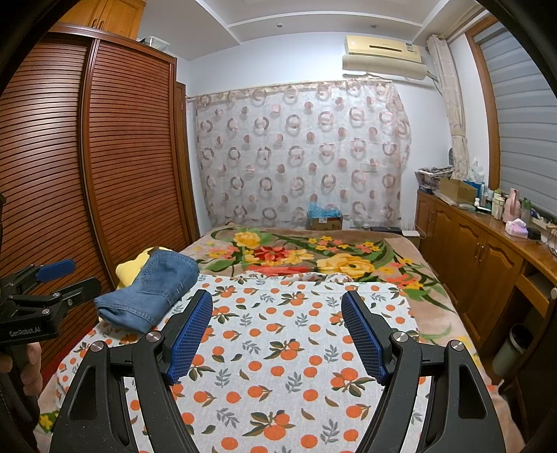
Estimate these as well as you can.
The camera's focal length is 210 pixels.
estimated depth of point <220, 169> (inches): 86.9
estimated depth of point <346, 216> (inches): 83.2
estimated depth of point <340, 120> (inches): 70.8
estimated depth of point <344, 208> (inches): 82.5
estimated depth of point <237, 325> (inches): 15.1
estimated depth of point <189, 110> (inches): 78.2
